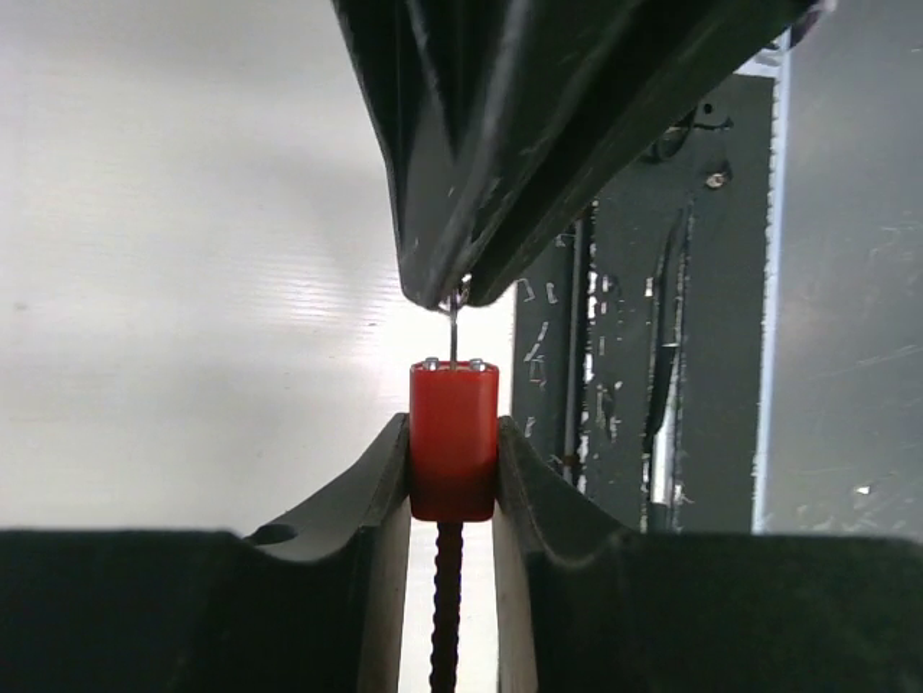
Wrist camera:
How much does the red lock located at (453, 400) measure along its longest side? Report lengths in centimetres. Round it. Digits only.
3
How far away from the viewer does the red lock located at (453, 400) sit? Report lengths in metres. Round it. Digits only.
0.11
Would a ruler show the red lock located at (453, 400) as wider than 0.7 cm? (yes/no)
yes
